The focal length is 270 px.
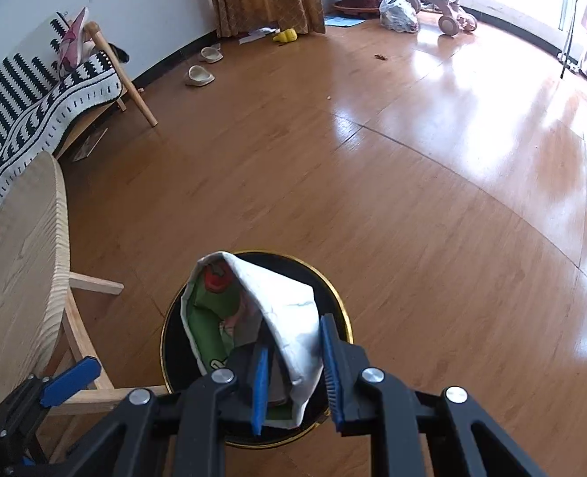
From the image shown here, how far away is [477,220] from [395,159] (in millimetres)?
285

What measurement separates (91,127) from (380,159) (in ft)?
5.948

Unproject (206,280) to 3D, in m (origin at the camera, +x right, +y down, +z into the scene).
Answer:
(-0.044, 0.021, 0.133)

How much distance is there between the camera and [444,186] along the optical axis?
0.648 meters

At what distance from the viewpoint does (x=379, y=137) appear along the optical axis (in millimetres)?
775

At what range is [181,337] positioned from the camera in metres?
0.348

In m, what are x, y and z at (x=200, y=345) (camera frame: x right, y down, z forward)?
(-0.049, 0.055, 0.129)

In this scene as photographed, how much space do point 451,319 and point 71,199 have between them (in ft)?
5.222

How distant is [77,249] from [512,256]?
4.677 ft

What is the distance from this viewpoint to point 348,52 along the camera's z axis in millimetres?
1134

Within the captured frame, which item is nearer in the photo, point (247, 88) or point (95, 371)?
point (95, 371)

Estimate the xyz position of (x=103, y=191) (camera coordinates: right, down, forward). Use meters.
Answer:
(-0.819, -0.218, 0.959)

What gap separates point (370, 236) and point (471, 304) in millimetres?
284

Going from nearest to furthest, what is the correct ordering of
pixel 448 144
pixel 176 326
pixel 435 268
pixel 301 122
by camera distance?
pixel 176 326 → pixel 435 268 → pixel 448 144 → pixel 301 122

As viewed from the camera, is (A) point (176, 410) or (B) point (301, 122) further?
(B) point (301, 122)

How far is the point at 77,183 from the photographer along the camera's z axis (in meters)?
1.085

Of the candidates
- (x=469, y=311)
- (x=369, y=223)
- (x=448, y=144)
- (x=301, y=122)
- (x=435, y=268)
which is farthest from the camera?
(x=301, y=122)

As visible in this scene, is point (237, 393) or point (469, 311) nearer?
point (237, 393)

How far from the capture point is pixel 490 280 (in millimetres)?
505

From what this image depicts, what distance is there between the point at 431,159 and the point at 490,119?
40.9cm

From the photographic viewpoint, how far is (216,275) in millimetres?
130

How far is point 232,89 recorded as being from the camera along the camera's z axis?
3.627 ft

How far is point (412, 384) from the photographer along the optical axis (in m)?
0.443
